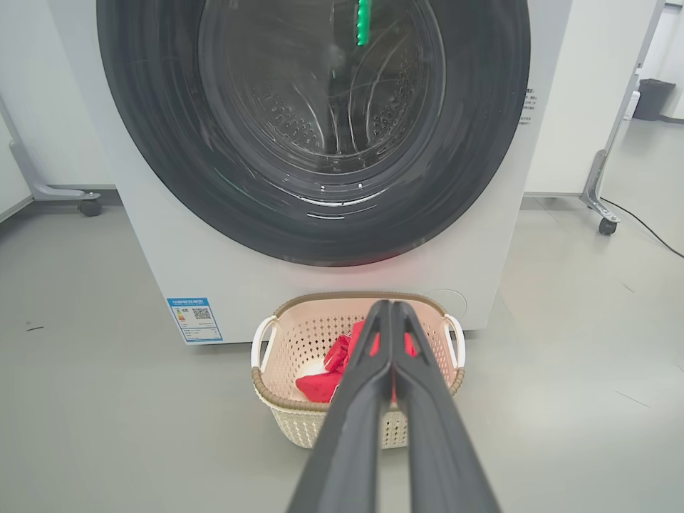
Prompt: Need to know the nearer one: pixel [541, 29] or pixel [667, 295].
Response: pixel [541, 29]

Prompt: Need to know the nearer one: pixel [323, 320] or pixel [134, 491].
Response: pixel [134, 491]

Prompt: I'd like the distance from the camera to pixel [481, 135]. Give it in inches. Digits only.
Response: 16.8

Prompt: Estimate the distance from the camera to pixel [189, 150]. Give it in inches. Digits only.
Response: 18.7

